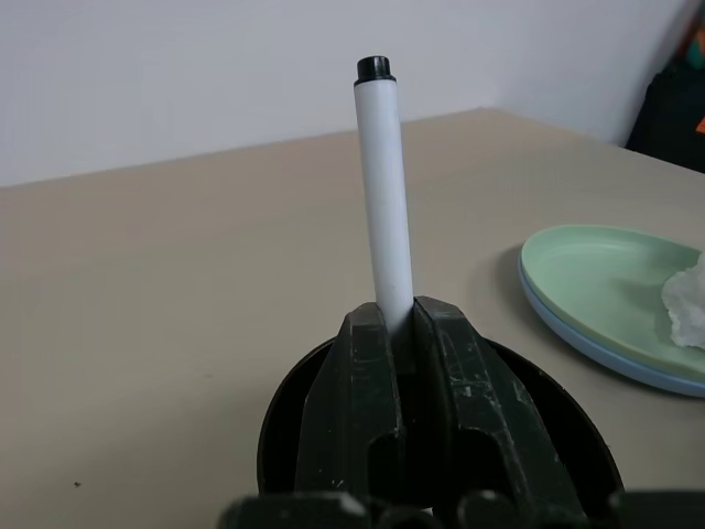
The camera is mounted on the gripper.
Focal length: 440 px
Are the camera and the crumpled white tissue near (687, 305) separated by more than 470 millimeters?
no

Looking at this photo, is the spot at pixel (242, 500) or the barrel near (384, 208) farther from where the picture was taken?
the barrel near (384, 208)

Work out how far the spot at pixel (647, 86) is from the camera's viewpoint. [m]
about 1.049 meters

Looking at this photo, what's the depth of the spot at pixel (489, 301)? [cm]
about 34.5 centimeters

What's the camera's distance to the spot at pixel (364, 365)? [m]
about 0.069 meters

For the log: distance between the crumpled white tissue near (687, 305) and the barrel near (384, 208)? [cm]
about 32.2 centimeters

